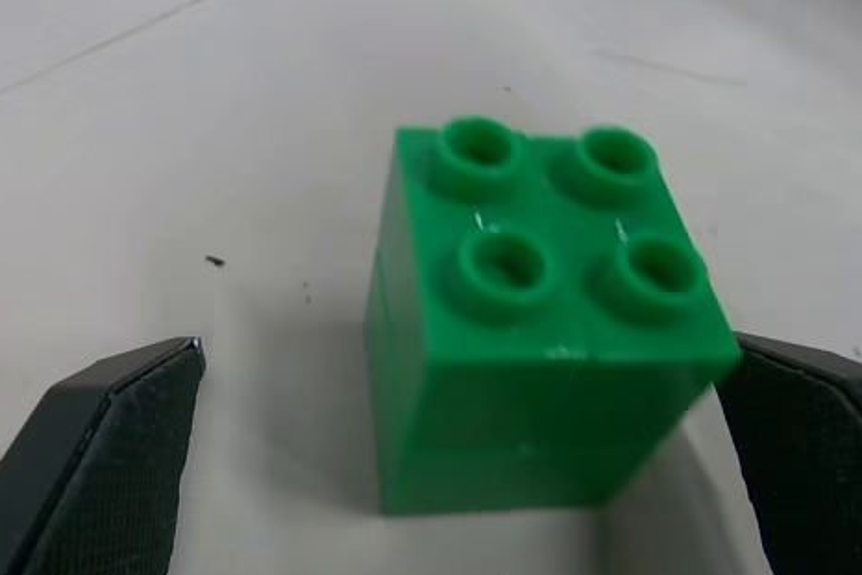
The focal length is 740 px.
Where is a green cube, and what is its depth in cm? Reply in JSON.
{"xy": [546, 330], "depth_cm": 7.2}
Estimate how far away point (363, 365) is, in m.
0.113
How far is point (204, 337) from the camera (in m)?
0.113
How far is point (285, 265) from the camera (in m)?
0.123
